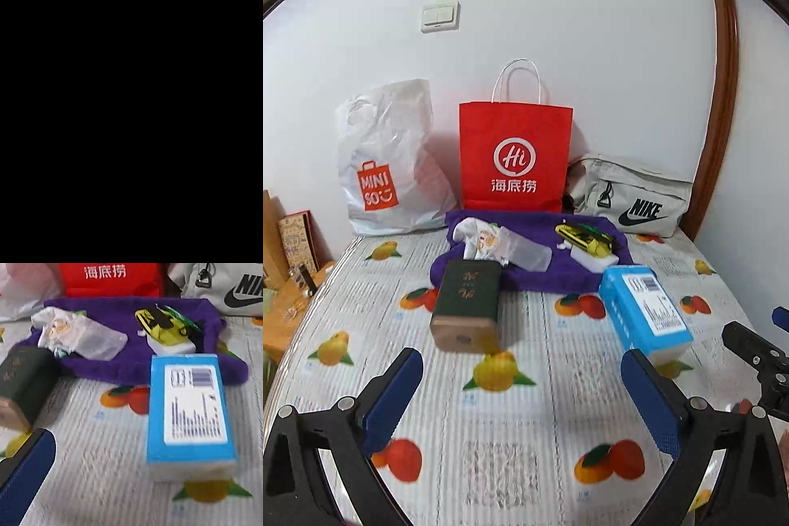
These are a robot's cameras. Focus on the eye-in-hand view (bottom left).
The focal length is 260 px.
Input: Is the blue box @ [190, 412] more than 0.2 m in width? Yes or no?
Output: No
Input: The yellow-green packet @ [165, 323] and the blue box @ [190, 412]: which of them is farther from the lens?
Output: The yellow-green packet
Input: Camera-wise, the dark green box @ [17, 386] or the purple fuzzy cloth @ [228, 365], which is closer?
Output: The dark green box
